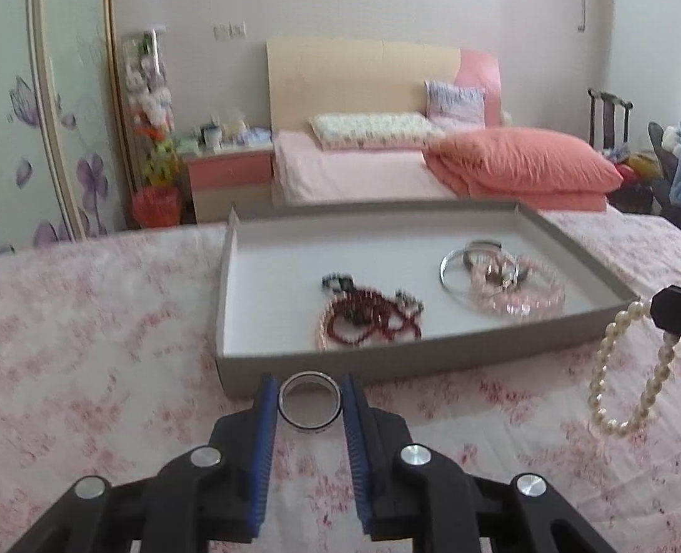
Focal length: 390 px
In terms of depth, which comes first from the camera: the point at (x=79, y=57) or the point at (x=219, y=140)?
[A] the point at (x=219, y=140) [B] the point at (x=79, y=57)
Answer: [B]
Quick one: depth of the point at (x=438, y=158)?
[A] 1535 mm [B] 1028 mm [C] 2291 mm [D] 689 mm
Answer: [A]
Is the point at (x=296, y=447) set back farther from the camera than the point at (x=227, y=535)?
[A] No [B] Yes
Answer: [B]
